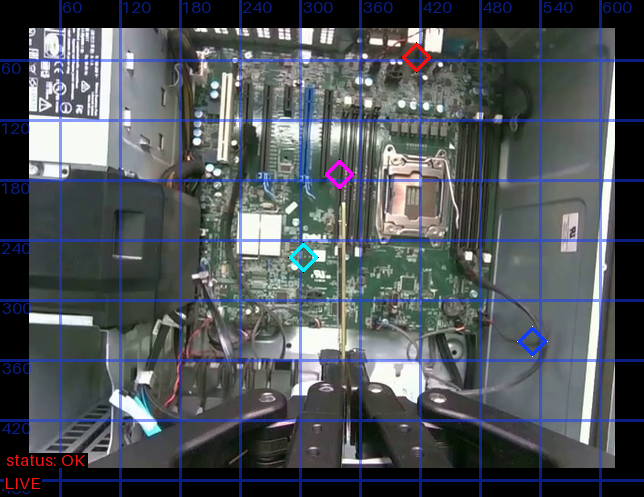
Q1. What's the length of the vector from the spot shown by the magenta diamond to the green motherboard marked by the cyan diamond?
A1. roughly 9.3 centimetres

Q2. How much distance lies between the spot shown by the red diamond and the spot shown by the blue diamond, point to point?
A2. roughly 29.9 centimetres

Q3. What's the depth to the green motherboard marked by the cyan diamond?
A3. roughly 37.7 centimetres

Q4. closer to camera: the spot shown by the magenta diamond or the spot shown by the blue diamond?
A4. the spot shown by the blue diamond

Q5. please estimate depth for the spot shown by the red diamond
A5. roughly 36.8 centimetres

